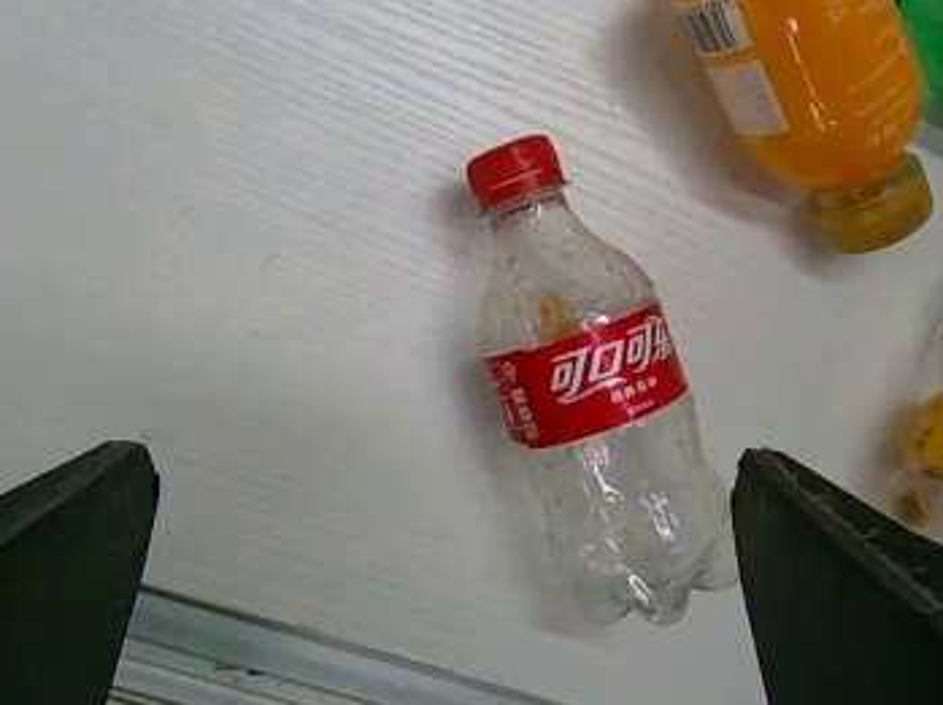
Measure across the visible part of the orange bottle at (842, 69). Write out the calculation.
Actual size ≈ 6.0 cm
Edge pixels: (729, 121), (906, 41)
Size in pixels = sqrt((906 - 729)^2 + (121 - 41)^2) = 194 px
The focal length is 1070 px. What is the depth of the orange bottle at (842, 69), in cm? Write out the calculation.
Distance from the camera = focal length * actual size / size in pixels = 1070 * 6.0 / 194 = 33.1 cm
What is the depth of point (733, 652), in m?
0.395
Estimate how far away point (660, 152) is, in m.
0.386
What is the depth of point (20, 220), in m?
0.342
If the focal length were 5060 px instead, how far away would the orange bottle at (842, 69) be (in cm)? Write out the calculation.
Distance from the camera = focal length * actual size / size in pixels = 5060 * 6.0 / 194 = 156.5 cm
